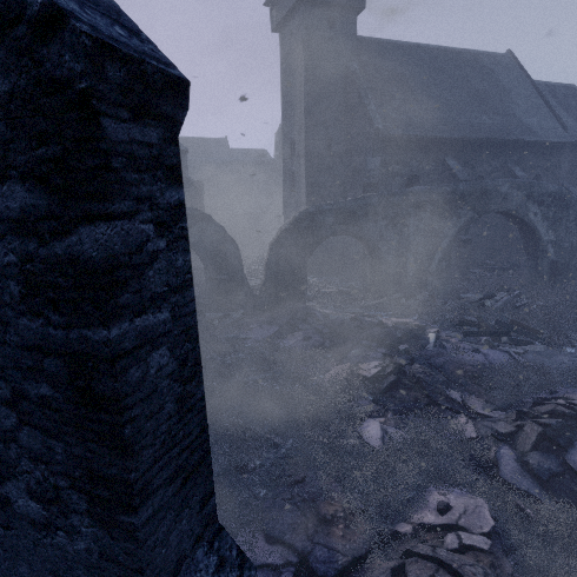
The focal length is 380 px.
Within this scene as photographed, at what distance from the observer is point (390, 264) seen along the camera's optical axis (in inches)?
574

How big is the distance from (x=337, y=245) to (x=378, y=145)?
5.59 metres

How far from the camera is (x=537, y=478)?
579cm

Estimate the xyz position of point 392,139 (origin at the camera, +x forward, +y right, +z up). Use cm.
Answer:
(1789, 501, 726)

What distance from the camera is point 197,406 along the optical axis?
86.0 inches

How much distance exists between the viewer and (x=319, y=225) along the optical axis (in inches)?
528

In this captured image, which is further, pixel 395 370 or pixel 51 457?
pixel 395 370

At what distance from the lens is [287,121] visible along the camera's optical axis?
2053 cm

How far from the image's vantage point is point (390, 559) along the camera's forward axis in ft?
14.5

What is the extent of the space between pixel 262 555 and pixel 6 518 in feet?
10.9

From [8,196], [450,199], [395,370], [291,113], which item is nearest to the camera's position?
[8,196]

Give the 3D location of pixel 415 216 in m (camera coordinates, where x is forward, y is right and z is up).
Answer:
(14.47, 4.82, 2.84)

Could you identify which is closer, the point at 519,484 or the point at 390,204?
the point at 519,484

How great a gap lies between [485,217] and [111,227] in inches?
906

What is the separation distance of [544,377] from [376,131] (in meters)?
12.7

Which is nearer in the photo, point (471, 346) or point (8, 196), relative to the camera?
point (8, 196)

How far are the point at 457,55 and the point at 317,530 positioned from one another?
2668 centimetres

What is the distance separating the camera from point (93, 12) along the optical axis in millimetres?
1461

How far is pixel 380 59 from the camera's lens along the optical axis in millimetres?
20066

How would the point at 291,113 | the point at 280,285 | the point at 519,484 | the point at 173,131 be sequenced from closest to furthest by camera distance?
the point at 173,131 → the point at 519,484 → the point at 280,285 → the point at 291,113

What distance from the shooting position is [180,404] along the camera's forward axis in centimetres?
203

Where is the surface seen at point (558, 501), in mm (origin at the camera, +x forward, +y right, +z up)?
(5488, 3615, -2816)

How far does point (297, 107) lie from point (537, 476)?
725 inches
